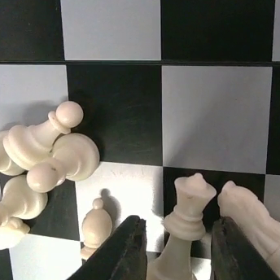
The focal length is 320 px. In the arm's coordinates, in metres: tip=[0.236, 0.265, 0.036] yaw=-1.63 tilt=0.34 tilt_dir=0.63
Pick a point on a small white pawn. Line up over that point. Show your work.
Small white pawn: at (96, 224)
Where the gripper would land: (182, 229)
Error right in the image ≈ -0.028 m
Error up in the image ≈ -0.002 m
Image right, in the arm's axes = (cos(yaw), sin(yaw)) = (cos(-1.63), sin(-1.63)) = (-0.059, -0.998)
Image up, in the arm's axes = (-sin(yaw), cos(yaw)) = (0.998, -0.059)
Move = error right × image right + error up × image up = -0.028 × (-0.059, -0.998) + (-0.002) × (0.998, -0.059) = (0.000, 0.028) m
Target = tip + move = (0.236, 0.265) + (0.000, 0.028) = (0.236, 0.293) m
Distance to move = √(0.000² + 0.028²) = 0.028 m
Lined up to begin with (within 0.02 m)? 0.028 ≥ 0.02, so no
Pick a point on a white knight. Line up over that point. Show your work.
White knight: at (268, 240)
Where the gripper would land: (182, 229)
Error right in the image ≈ 0.025 m
Error up in the image ≈ 0.002 m
Image right, in the arm's axes = (cos(yaw), sin(yaw)) = (cos(-1.63), sin(-1.63)) = (-0.059, -0.998)
Image up, in the arm's axes = (-sin(yaw), cos(yaw)) = (0.998, -0.059)
Move = error right × image right + error up × image up = 0.025 × (-0.059, -0.998) + 0.002 × (0.998, -0.059) = (0.001, -0.025) m
Target = tip + move = (0.236, 0.265) + (0.001, -0.025) = (0.237, 0.240) m
Distance to move = √(0.001² + (-0.025)²) = 0.025 m
Lined up to begin with (within 0.02 m)? 0.025 ≥ 0.02, so no
